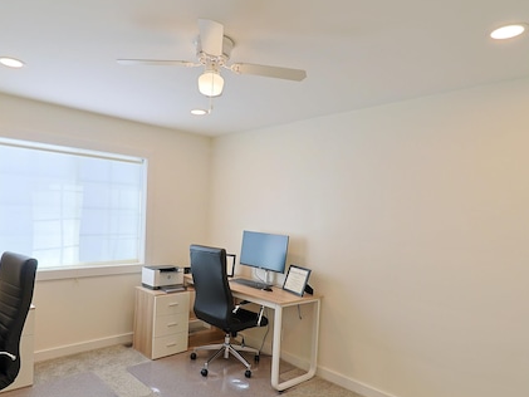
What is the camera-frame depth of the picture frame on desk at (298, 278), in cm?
343.9
